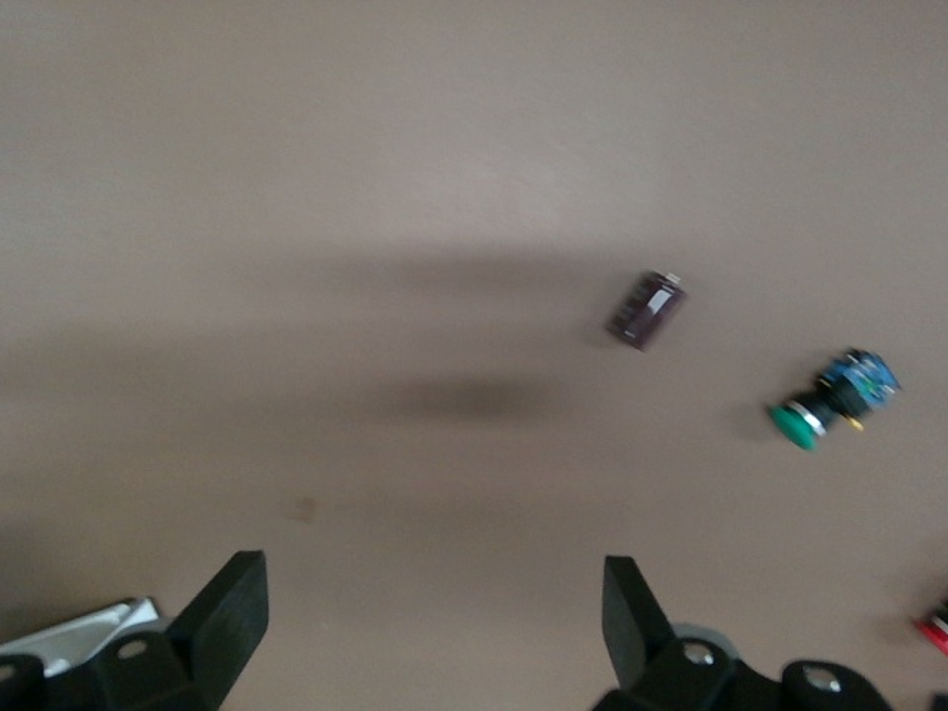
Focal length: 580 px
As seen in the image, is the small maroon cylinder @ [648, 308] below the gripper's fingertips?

No.

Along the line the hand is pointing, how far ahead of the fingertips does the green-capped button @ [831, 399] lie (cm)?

Something like 24.2 centimetres.

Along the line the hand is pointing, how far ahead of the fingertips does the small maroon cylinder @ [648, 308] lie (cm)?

Something like 24.0 centimetres.

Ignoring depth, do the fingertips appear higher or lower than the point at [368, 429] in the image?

The fingertips are lower in the image.

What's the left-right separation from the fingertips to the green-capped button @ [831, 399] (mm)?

For the green-capped button @ [831, 399]: 266 millimetres right.

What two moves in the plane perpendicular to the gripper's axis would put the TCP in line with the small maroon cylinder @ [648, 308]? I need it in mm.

Move the gripper 131 millimetres right and 66 millimetres up.

